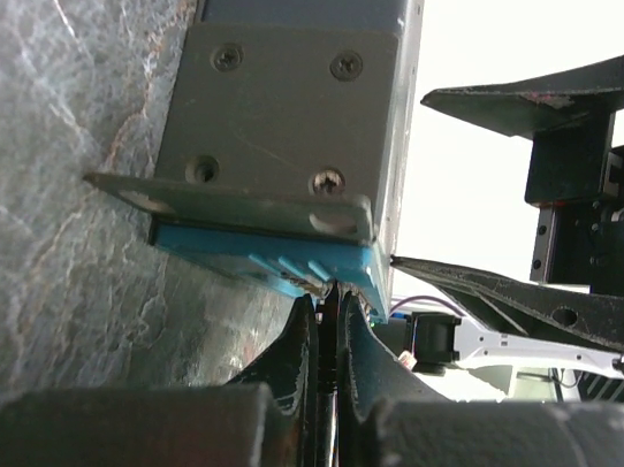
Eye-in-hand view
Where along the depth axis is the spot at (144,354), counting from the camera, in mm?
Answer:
91 mm
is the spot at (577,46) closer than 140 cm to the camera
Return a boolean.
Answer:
true
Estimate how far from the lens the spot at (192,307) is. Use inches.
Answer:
4.4 in
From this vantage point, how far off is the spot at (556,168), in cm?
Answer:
24.4 cm
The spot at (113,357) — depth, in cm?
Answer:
8.1 cm
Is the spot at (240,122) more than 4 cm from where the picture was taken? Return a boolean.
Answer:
true
